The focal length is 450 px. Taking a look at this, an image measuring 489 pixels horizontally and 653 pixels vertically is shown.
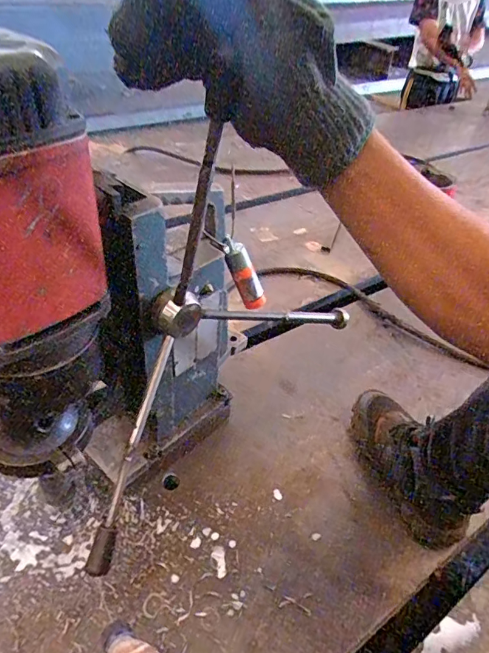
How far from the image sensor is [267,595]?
60.2cm

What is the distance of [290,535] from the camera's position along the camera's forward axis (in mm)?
665

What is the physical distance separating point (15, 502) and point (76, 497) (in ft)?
0.28

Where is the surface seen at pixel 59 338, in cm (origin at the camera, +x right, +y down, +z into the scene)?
(-17.3, 1.2, 42.6)

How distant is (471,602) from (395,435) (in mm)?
236

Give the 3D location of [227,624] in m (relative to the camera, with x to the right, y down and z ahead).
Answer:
(-0.021, 0.375, 0.571)

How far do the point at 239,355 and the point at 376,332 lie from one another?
0.32 m

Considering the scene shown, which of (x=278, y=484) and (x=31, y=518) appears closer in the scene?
(x=31, y=518)

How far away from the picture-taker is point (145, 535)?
64.4 cm

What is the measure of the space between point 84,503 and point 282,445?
1.057 ft

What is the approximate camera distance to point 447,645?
1.900 feet

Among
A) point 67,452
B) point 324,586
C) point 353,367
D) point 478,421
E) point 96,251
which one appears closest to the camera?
point 96,251

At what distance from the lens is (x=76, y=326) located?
43.2cm

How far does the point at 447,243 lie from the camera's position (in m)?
0.31

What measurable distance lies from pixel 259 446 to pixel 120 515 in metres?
0.24

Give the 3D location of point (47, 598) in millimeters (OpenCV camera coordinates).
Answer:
(-250, 344, 575)

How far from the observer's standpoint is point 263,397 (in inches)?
32.84

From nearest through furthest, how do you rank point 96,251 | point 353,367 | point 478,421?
point 96,251 → point 478,421 → point 353,367

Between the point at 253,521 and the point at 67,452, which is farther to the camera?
the point at 253,521

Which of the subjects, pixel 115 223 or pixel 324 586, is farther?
pixel 324 586

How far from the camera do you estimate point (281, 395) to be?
0.85 m

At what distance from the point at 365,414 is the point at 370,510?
150mm

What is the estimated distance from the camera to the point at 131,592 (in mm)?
586
